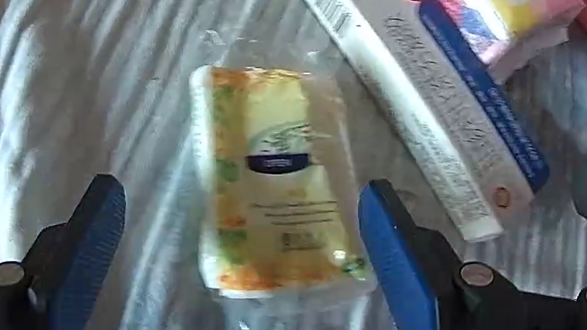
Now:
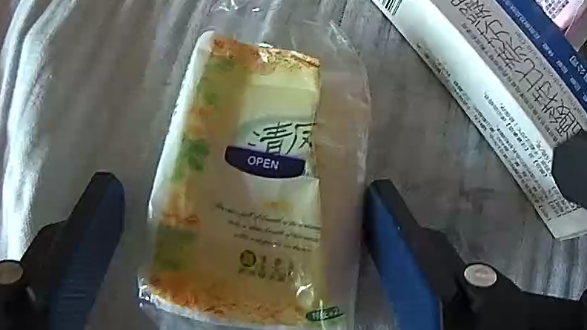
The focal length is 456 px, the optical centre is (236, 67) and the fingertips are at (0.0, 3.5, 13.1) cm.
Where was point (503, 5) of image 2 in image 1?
[436, 39]
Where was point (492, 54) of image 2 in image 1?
[420, 80]
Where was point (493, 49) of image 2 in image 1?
[421, 75]
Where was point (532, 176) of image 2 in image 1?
[446, 185]
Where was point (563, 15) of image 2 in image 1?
[488, 53]
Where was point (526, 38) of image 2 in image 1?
[453, 69]
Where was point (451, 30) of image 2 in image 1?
[388, 56]
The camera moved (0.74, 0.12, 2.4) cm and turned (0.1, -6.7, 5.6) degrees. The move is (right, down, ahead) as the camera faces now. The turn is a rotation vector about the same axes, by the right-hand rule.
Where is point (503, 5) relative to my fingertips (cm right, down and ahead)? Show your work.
Same point in image 1: (436, 39)
Lens distortion: too large to triangulate
Depth: about 12.4 cm
Right of the camera: about 8.4 cm
Down from the camera: about -1.9 cm
Offset = (right, down, depth) - fingertips = (8.4, -1.9, 12.4) - (0.0, 3.5, 13.1) = (8.4, -5.4, -0.7) cm
Would the fingertips close on that exact spot? no
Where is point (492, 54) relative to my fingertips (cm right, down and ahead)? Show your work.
Same point in image 1: (420, 80)
Lens distortion: too large to triangulate
Depth: about 11.6 cm
Right of the camera: about 7.4 cm
Down from the camera: about -0.4 cm
Offset = (right, down, depth) - fingertips = (7.4, -0.4, 11.6) - (0.0, 3.5, 13.1) = (7.4, -3.9, -1.5) cm
Would the fingertips close on that exact spot? no
